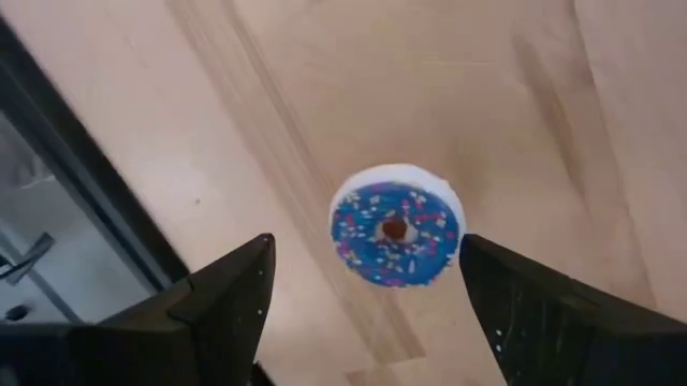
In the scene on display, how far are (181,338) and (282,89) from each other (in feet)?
0.310

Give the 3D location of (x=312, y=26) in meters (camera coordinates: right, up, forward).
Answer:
(-0.010, 0.056, 0.116)

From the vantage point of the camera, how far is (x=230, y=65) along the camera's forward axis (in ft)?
0.415

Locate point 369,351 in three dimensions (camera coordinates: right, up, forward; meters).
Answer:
(0.013, -0.079, 0.172)

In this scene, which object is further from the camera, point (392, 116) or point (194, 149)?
point (194, 149)

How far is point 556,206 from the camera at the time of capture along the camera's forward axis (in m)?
0.124

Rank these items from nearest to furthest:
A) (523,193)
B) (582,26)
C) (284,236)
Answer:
(582,26)
(523,193)
(284,236)

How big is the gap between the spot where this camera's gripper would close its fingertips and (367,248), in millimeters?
16

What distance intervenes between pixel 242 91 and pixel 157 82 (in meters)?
0.035

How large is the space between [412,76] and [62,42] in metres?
0.136

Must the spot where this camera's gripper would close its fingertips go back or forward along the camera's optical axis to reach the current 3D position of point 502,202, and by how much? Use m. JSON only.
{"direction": "forward", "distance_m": 0.018}

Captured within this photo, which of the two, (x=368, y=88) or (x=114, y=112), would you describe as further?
(x=114, y=112)

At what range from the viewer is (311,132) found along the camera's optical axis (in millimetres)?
131

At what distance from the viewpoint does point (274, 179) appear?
5.61 inches

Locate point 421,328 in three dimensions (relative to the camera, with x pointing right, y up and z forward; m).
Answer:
(0.036, -0.063, 0.160)

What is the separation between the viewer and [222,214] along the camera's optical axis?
0.155m

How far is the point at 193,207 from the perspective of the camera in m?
0.156

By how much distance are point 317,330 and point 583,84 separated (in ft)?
0.493

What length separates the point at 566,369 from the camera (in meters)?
0.066

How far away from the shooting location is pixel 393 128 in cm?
12.4

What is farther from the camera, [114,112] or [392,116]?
[114,112]

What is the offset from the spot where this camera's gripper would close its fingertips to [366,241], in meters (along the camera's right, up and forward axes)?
(-0.002, 0.001, 0.015)

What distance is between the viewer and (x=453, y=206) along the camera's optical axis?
116mm

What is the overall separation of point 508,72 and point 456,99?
1.7 cm

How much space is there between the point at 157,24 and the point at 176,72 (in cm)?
1.7

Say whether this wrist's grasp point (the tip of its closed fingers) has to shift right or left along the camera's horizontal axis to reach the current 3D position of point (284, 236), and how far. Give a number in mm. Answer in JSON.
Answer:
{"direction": "left", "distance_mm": 36}

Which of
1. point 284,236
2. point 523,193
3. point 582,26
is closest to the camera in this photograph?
point 582,26
